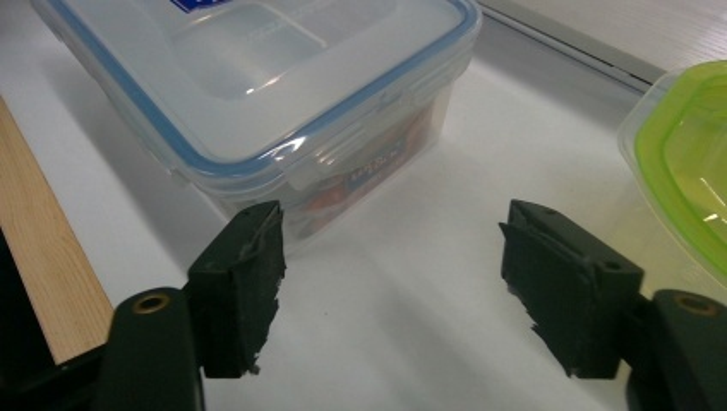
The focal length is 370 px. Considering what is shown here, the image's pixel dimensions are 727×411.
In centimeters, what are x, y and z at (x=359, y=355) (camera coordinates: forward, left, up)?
(14.2, 0.1, -5.7)

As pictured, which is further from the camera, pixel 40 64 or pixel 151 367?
pixel 40 64

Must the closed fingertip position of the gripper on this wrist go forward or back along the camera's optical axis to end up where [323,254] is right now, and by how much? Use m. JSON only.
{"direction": "forward", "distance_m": 0.052}

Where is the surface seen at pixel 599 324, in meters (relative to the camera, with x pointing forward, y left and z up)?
(0.067, -0.043, -0.022)

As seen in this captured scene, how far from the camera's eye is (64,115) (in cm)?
21.1

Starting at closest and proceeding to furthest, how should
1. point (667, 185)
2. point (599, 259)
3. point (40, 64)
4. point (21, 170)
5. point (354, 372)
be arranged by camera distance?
point (599, 259), point (667, 185), point (354, 372), point (21, 170), point (40, 64)

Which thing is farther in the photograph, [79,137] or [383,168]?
[79,137]

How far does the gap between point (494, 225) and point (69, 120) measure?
0.24 metres

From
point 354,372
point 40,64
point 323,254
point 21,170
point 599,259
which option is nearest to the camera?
point 599,259

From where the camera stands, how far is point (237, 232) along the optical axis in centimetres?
8.0

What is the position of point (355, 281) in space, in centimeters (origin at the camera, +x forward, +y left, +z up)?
(15.7, 0.3, -3.2)

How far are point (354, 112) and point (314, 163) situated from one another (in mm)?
22

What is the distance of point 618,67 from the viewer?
0.690ft

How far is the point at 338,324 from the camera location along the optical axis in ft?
0.49

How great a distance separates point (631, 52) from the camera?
8.08 inches

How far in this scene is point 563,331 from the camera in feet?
0.24

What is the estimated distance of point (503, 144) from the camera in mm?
194

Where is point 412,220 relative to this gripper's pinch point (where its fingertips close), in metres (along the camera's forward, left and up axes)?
(0.059, -0.014, 0.000)

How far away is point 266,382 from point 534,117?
18.4 cm

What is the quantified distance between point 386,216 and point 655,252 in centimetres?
11.7

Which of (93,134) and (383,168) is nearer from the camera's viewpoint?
(383,168)

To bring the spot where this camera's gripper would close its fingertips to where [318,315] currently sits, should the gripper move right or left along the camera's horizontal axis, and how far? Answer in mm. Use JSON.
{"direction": "left", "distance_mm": 27}

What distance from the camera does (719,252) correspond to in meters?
0.10

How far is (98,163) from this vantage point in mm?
193

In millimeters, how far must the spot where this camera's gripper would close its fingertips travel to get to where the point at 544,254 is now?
44

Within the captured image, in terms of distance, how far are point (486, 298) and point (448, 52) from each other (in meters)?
0.10

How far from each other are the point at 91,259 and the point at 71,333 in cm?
3.2
